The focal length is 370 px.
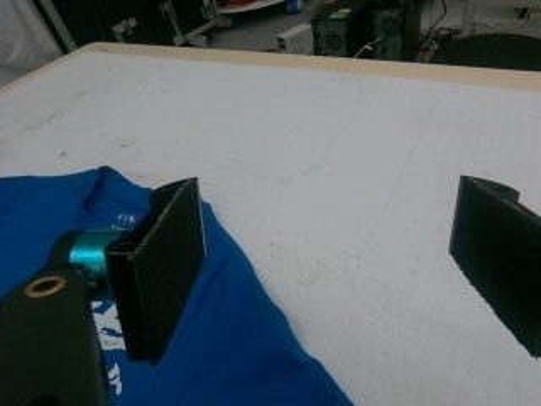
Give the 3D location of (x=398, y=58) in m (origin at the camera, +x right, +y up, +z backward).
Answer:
(0.600, 0.678, -1.687)

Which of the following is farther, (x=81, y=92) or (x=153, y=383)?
(x=81, y=92)

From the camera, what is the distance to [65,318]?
5.9cm

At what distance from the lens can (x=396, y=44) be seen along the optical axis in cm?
165.3

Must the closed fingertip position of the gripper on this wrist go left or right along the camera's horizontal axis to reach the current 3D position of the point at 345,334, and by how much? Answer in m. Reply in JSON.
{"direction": "right", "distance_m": 0.029}

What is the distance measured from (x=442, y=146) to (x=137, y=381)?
0.288m

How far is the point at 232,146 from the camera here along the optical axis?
0.376m

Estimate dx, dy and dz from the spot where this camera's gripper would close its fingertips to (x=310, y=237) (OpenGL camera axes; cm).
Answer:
(1.4, -1.7, -15.6)

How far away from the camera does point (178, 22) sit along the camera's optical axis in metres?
2.251

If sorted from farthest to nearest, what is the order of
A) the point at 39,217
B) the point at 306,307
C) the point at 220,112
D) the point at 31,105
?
the point at 31,105 > the point at 220,112 > the point at 39,217 > the point at 306,307

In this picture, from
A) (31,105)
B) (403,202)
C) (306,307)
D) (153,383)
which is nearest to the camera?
(153,383)

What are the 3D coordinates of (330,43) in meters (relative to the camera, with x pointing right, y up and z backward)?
(0.274, 0.725, -1.648)

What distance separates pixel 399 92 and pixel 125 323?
385mm

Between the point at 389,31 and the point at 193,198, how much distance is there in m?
1.809

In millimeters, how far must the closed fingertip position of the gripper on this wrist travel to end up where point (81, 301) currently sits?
68

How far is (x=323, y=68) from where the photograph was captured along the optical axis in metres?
0.468

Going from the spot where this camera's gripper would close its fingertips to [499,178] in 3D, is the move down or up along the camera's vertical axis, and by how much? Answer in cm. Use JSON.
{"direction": "up", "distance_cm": 2.7}

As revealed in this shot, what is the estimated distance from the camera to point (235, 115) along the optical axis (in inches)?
16.58

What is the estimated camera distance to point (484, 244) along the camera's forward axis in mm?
90

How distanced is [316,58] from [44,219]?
14.72 inches

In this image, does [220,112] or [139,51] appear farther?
[139,51]

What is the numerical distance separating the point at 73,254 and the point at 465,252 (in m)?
0.097

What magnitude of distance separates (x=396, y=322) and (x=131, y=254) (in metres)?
0.179

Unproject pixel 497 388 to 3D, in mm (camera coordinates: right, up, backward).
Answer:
(111, -90, -172)

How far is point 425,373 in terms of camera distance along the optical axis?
185 mm

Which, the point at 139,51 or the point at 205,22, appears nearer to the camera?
the point at 139,51

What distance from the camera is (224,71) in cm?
52.0
